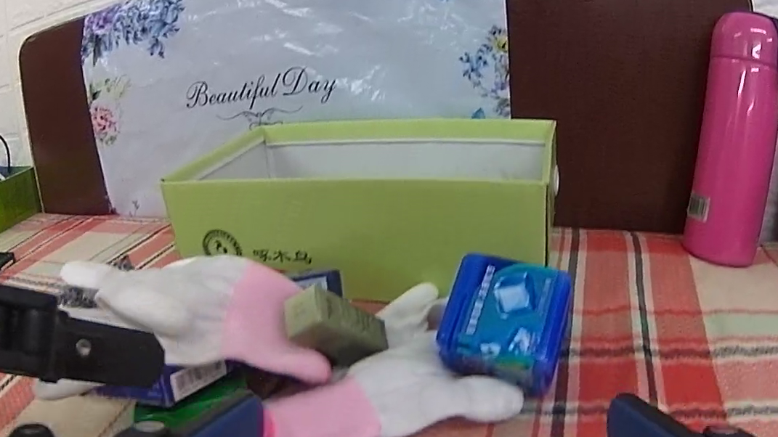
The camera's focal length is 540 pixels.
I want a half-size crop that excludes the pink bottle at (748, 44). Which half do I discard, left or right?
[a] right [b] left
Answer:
[a] right
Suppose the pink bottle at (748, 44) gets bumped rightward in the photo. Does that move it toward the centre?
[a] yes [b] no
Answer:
[b] no
